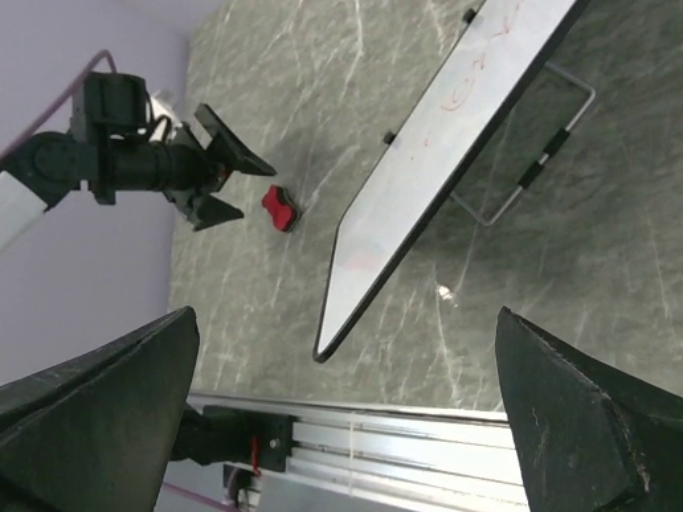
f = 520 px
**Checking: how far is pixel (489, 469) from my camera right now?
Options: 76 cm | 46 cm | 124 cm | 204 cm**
46 cm

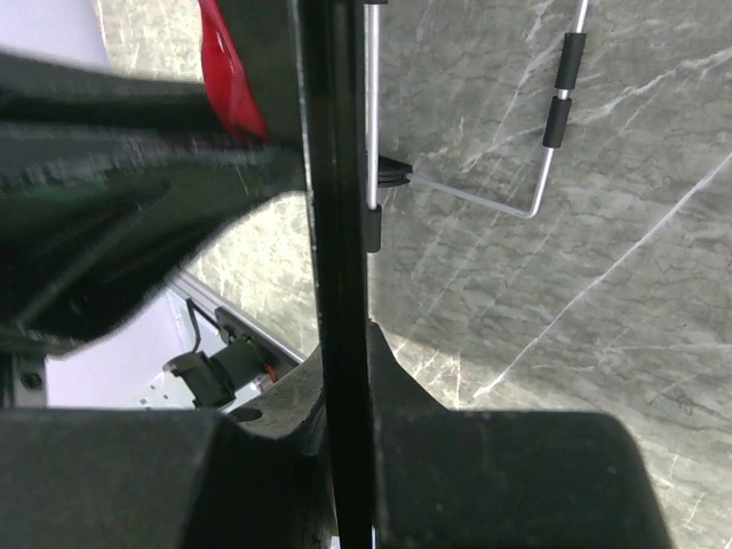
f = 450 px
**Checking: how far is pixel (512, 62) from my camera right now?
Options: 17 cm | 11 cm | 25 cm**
25 cm

